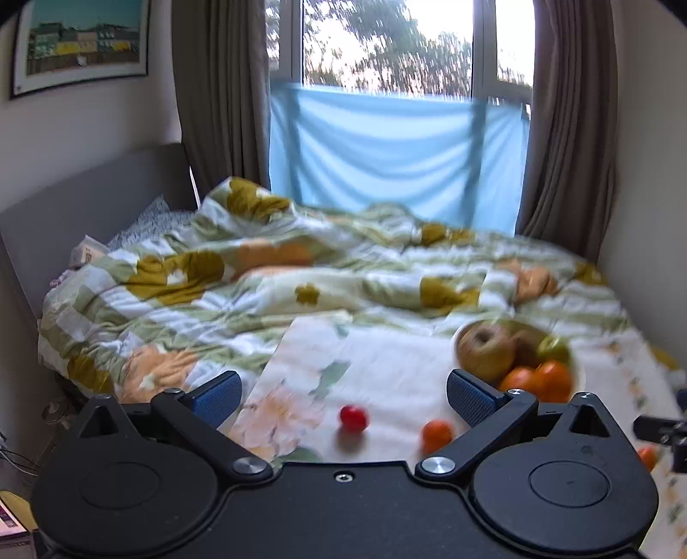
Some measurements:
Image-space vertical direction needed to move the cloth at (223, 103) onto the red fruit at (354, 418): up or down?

down

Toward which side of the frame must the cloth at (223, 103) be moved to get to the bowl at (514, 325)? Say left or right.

right

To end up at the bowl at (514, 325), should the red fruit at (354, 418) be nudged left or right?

right

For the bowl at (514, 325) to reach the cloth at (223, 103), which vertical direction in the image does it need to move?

up

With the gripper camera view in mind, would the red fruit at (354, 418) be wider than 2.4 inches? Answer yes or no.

no

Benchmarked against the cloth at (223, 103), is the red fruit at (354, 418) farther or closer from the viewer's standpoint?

closer

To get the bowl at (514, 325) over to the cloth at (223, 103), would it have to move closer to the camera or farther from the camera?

farther

